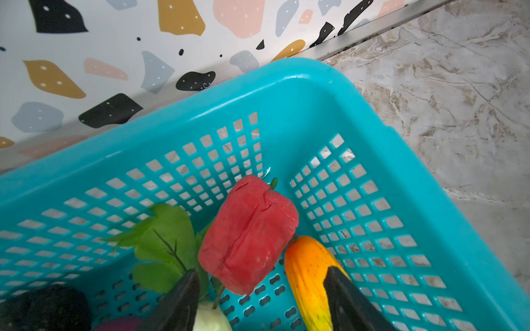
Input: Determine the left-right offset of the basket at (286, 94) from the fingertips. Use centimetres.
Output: 1.7 centimetres right.
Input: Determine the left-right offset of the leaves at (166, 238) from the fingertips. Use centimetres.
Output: 7.1 centimetres left.
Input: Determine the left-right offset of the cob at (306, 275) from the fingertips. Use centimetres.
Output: 3.2 centimetres right.
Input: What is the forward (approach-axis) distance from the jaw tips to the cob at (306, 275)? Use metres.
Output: Around 0.024 metres.
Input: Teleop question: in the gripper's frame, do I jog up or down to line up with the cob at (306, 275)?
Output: Down.
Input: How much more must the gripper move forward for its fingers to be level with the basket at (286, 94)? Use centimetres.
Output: Around 6.0 centimetres.
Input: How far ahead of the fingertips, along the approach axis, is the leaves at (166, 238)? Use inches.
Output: Around 1.8 inches.
